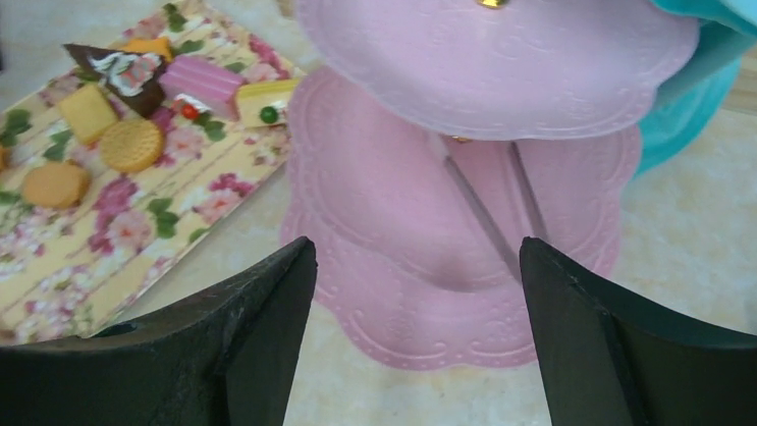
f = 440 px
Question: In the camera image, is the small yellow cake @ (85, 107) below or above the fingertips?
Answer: The small yellow cake @ (85, 107) appears above the fingertips in the camera image.

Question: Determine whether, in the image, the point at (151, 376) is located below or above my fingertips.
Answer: In the image, the point at (151, 376) is below the fingertips.

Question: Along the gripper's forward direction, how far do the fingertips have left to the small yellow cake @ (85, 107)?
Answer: Close to 8.3in.

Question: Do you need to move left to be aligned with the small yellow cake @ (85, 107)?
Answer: Yes.

